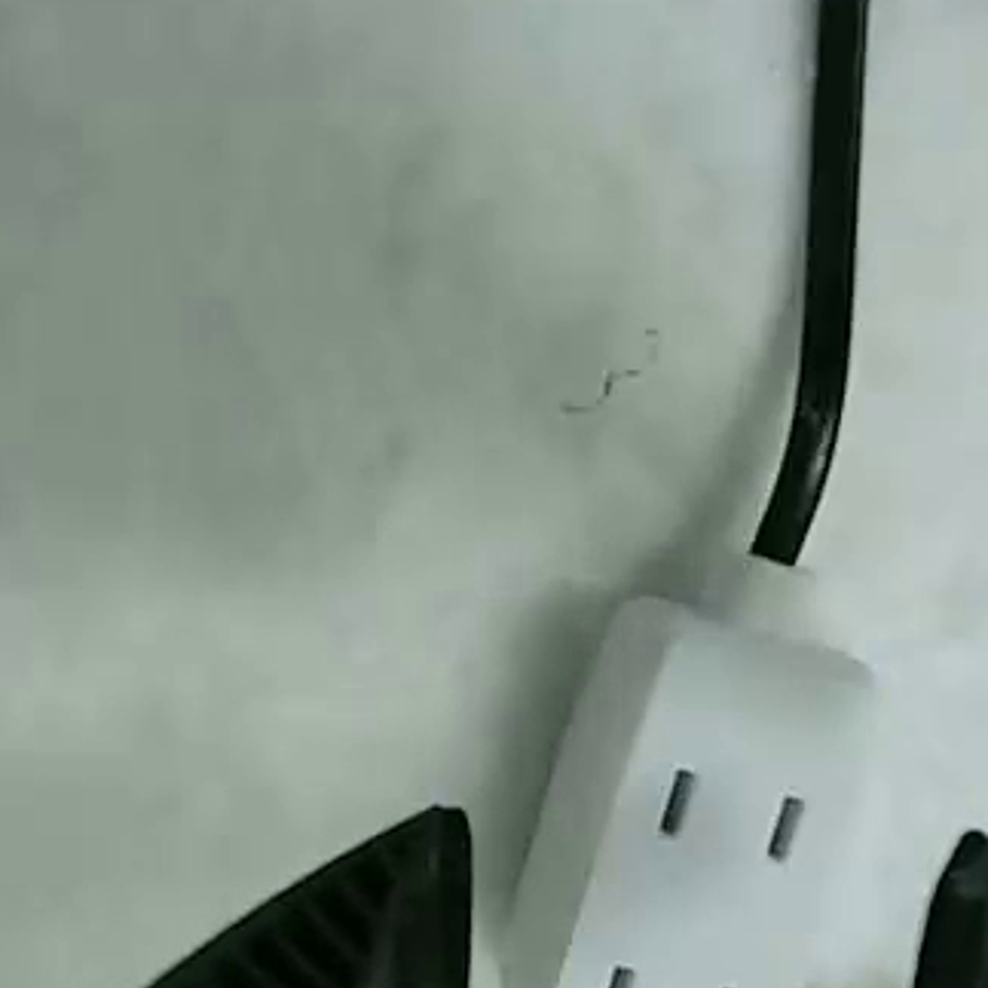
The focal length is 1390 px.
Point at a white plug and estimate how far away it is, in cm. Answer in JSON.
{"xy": [683, 864], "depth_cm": 16.4}
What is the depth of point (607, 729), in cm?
16.7
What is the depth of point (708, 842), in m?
0.164
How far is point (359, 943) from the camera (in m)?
0.117
